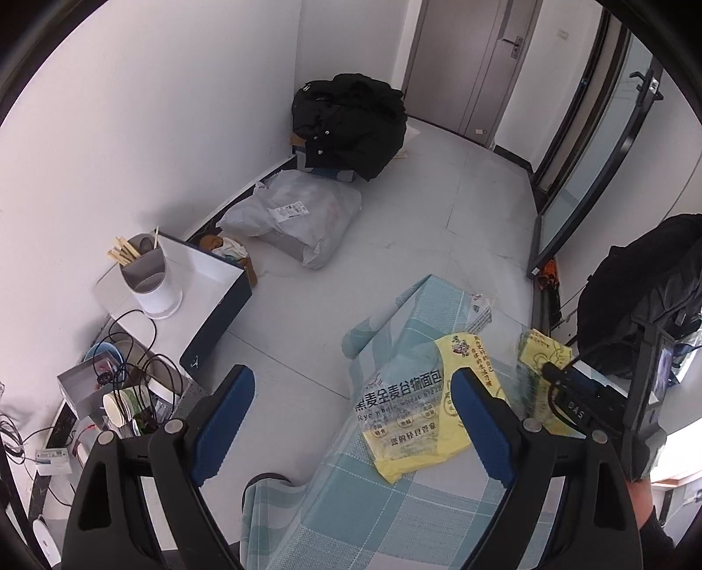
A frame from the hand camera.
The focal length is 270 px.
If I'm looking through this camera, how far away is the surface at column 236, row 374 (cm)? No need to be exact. ~10 centimeters.
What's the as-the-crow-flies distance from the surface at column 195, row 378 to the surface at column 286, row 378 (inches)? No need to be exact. ~9 inches.
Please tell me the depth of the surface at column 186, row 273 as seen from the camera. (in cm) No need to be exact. ~62 centimeters.
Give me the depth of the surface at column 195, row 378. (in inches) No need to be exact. ~19 inches.
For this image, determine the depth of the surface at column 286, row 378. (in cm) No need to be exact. ~63 centimeters.
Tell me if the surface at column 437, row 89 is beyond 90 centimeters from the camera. Yep.
